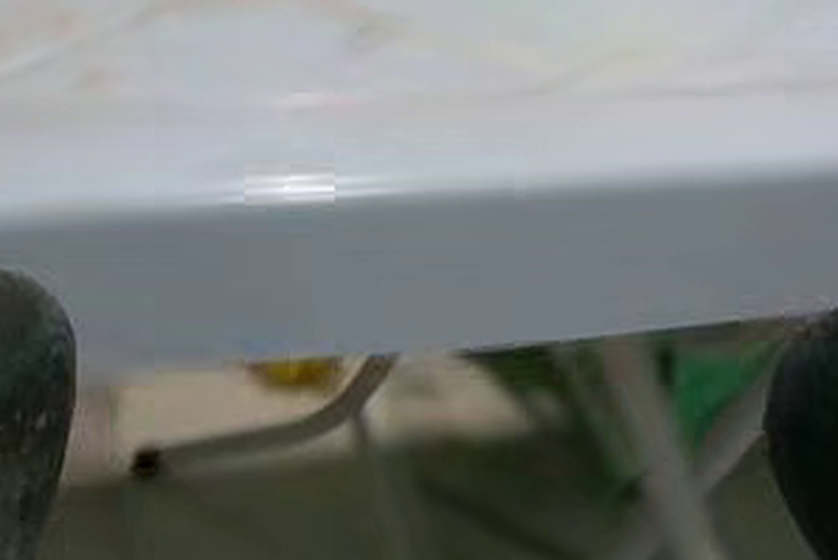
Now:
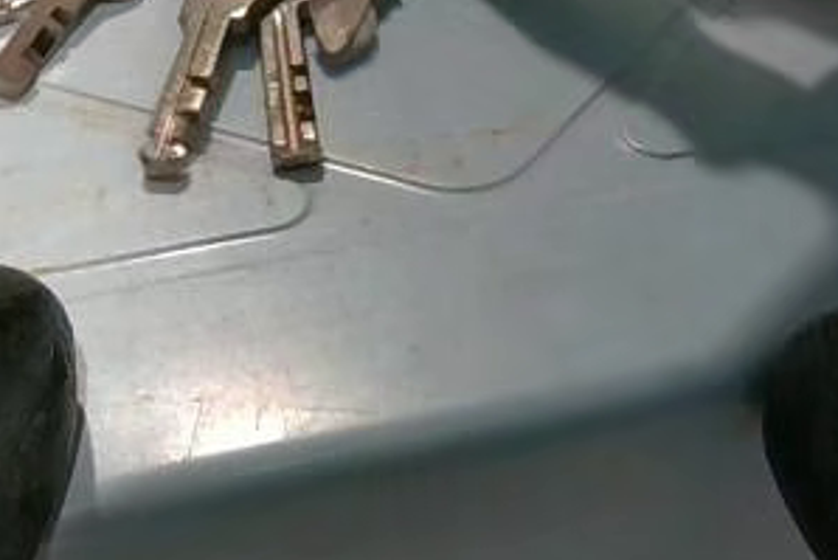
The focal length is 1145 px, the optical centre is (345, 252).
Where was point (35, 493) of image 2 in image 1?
on the gripper
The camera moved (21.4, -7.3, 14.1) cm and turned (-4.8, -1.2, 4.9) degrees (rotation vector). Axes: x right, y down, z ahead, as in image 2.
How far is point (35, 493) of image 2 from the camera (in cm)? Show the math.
Same point in image 1: it moves with the camera, so can't triangulate
Depth by eye ≈ 9.0 cm
